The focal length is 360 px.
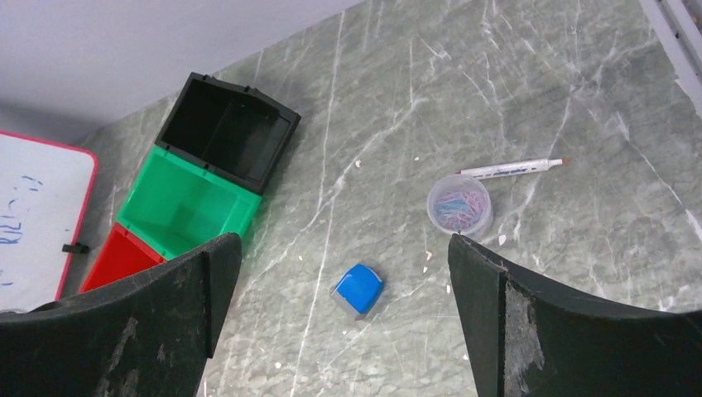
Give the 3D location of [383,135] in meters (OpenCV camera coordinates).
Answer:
(0.033, -0.078, 0.458)

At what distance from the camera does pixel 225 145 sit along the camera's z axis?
1.863 ft

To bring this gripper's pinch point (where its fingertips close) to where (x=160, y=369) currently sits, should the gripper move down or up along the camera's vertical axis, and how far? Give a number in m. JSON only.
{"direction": "down", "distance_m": 0.025}

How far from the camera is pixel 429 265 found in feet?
1.288

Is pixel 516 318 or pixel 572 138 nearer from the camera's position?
pixel 516 318

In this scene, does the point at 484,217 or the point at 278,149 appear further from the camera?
the point at 278,149

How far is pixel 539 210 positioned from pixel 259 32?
48.0 centimetres

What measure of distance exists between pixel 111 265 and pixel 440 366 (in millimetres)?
471

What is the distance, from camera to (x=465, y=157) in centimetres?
40.8

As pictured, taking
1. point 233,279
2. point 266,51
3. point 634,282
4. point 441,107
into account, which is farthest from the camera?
point 266,51

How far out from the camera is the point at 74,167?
62.3 cm

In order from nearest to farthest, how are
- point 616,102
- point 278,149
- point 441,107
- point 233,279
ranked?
point 233,279 < point 616,102 < point 441,107 < point 278,149

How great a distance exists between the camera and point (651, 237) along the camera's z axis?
1.048 ft

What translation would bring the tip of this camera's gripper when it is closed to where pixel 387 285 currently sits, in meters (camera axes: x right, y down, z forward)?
(0.040, 0.082, 0.256)

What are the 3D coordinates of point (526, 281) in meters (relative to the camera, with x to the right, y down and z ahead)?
(0.042, 0.021, 0.089)

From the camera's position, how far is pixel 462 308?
0.128 meters

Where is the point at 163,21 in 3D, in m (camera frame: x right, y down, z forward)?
(-0.288, -0.260, 0.527)

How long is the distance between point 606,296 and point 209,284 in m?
0.346

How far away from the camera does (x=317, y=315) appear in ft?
1.414

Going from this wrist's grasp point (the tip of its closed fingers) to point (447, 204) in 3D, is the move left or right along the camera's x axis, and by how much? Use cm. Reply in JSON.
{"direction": "right", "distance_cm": 9.5}

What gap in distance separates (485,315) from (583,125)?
0.342 meters

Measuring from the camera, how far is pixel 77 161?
625 millimetres

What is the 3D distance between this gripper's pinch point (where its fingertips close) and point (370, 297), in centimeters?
25.7

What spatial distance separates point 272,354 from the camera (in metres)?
0.442

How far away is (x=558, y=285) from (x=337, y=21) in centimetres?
54.4

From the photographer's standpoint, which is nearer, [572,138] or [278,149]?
[572,138]

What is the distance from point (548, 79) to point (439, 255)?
22.7 cm
